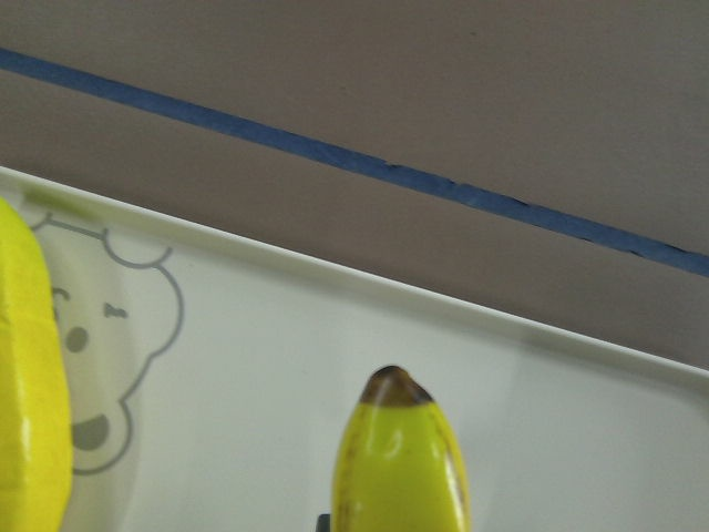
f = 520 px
Input: Report the depth value at the spot at <613, 397>. I need it in cm. Answer in JSON.
Output: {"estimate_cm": 22.1}
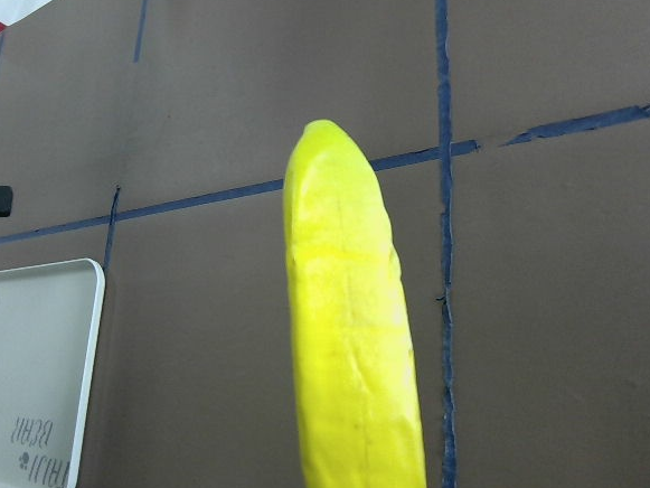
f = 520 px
Input: Report the depth value at the spot at <368, 344>. I need it in cm. Answer in JSON.
Output: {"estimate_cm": 13.0}
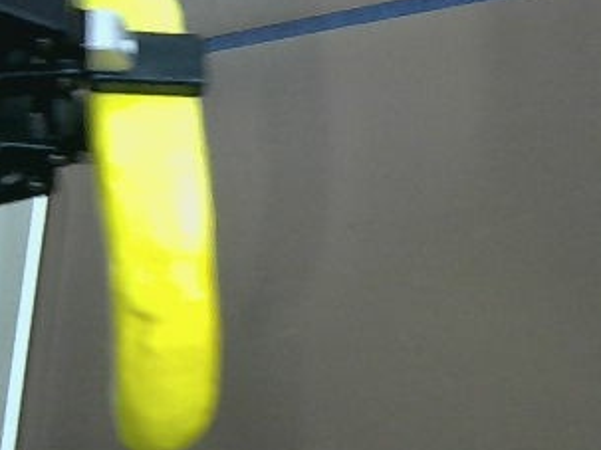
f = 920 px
Input: Report the depth value at the spot at <284, 330>. I need it in cm. Answer in JSON.
Output: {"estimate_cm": 49.3}
